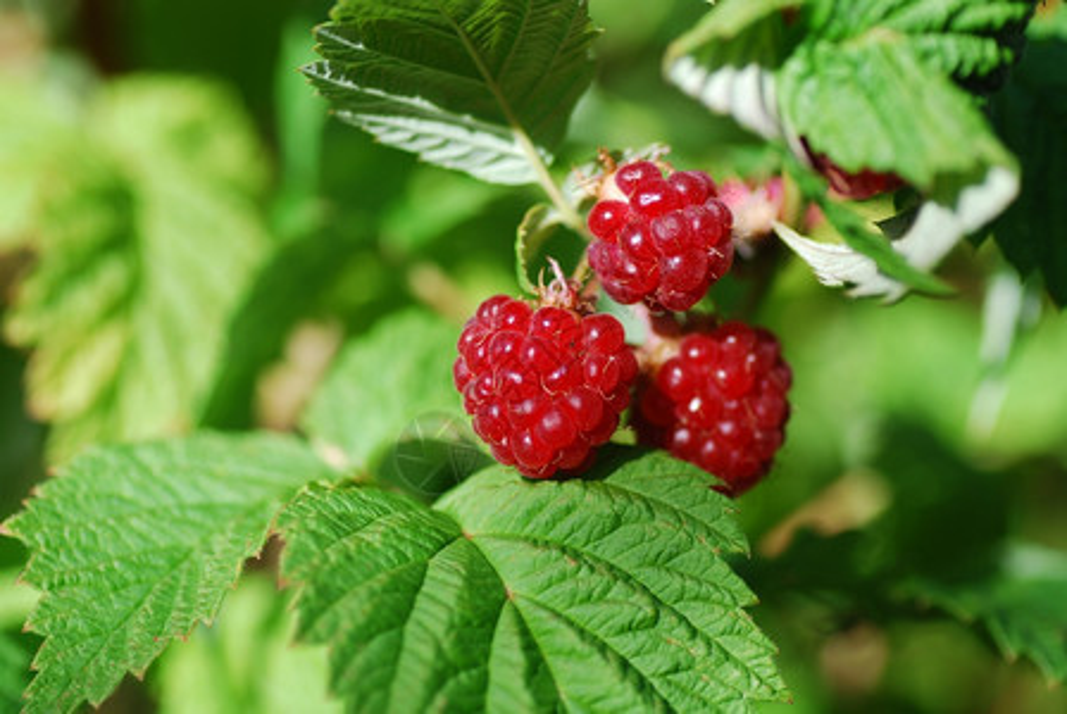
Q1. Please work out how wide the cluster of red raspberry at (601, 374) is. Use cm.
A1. 3.2 centimeters wide.

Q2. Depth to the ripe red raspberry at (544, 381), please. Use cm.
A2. Around 16.9 centimeters.

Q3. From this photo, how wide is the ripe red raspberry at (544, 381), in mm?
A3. The ripe red raspberry at (544, 381): about 18 millimeters.

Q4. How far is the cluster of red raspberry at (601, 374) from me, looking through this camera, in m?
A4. 0.168 meters.

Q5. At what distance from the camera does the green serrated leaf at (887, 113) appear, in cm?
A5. The green serrated leaf at (887, 113) sits about 16.0 centimeters away.

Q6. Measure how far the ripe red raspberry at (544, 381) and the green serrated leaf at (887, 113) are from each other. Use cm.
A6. Roughly 4.3 centimeters.

